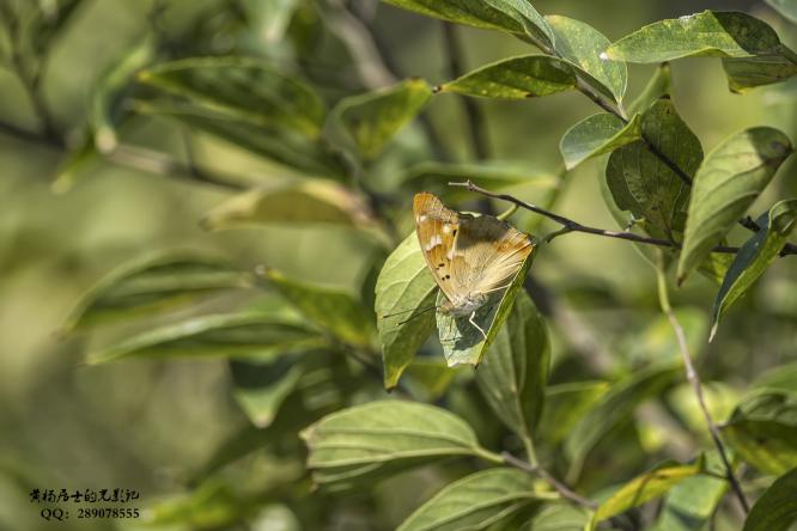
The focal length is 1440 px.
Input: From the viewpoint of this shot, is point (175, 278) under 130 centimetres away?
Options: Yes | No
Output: Yes
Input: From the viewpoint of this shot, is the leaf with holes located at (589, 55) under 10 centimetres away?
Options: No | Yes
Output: No
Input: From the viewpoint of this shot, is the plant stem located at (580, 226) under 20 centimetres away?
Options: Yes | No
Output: No
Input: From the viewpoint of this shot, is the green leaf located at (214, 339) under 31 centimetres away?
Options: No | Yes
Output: No
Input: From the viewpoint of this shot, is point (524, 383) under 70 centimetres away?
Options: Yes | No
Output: Yes
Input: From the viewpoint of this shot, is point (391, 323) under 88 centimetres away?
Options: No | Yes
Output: Yes
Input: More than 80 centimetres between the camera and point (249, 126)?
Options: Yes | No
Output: No
